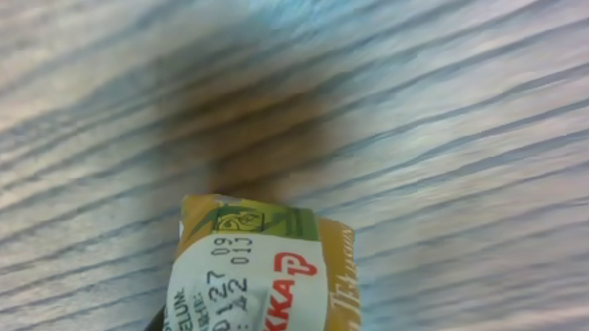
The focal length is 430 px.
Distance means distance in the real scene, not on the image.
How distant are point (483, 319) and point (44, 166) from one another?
146 millimetres

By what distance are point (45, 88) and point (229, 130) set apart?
5.6 centimetres

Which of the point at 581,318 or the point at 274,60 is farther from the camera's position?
the point at 581,318

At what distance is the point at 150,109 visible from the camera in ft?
0.40

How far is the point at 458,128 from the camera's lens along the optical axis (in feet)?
0.43

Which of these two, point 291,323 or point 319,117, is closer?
point 291,323

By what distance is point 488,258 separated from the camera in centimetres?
14.0

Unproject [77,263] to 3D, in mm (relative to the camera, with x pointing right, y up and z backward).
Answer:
(-70, -32, -132)

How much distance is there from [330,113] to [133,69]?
5.8 centimetres

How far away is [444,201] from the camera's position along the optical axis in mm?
135

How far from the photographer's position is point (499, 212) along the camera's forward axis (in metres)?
0.14

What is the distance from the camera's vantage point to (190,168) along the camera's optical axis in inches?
5.03

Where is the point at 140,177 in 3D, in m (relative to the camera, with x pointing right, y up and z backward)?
(-0.047, -0.004, -0.127)

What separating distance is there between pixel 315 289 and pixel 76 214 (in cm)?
9.2

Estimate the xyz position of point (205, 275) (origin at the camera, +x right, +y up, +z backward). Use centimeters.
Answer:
(-1.5, -1.8, -7.1)

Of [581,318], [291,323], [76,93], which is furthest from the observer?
[581,318]

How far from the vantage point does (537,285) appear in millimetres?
143

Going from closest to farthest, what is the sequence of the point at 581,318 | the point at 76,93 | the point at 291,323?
the point at 291,323
the point at 76,93
the point at 581,318

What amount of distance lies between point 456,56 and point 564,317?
90 millimetres

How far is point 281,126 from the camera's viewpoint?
12.7 cm

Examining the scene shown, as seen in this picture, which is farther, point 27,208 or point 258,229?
point 27,208

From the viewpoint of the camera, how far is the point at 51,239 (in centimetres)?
13.0

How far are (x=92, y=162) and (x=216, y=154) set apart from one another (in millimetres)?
38
